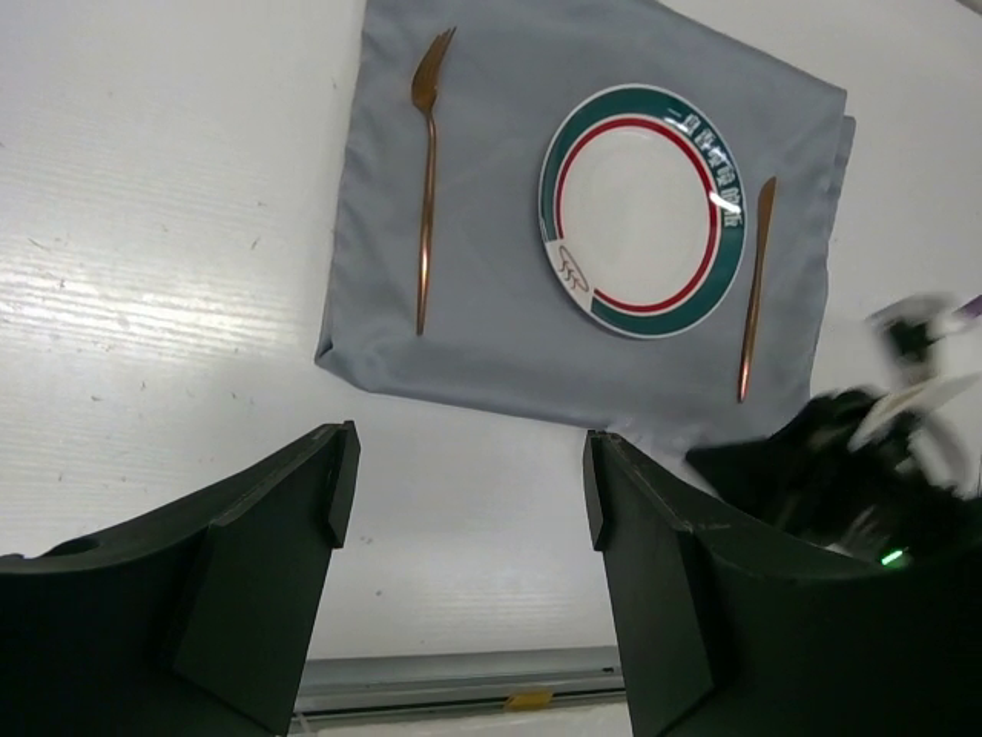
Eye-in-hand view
How far forward of the tool tip is the plate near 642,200, along the tool axis (cm)? Roughly is fine.
=> The plate is 34 cm ahead.
Along the approach axis only, how far from the fingertips to the fork near 427,72 (cm)? Roughly is fine.
=> The fork near 427,72 is 35 cm ahead.
Left or right: which way must the jaws travel to line up with the plate?
=> The plate? right.
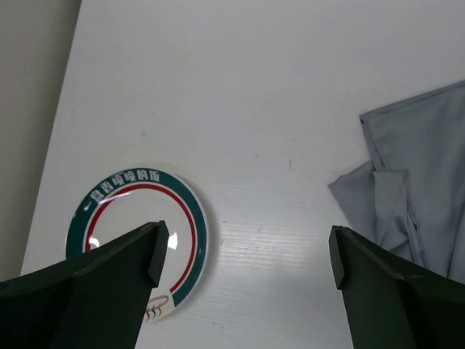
How far forward of the tool tip is the plate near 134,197, along the tool axis (cm)? Roughly is fine.
=> The plate is 19 cm ahead.
Along the approach axis only, how far from the fingertips to the cloth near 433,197 (cm)? Roughly is fine.
=> The cloth is 15 cm ahead.
Left or right: which way must the jaws travel to line up with the plate?
=> The plate? left.
